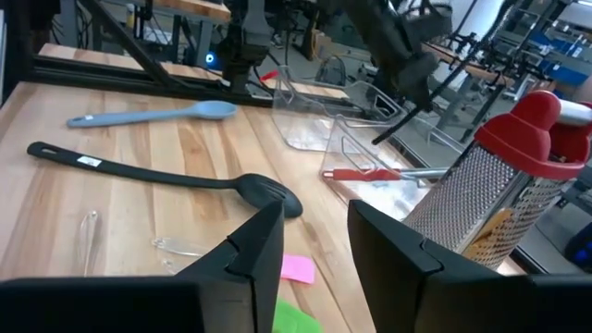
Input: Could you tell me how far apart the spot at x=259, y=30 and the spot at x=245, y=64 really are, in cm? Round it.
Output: 8 cm
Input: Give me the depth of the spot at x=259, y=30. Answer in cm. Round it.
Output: 57 cm
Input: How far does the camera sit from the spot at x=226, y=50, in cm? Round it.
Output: 60 cm
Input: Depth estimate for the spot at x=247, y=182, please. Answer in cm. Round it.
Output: 41 cm
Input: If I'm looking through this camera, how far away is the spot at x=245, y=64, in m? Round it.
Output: 0.62 m
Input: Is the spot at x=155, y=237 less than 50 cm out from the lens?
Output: Yes
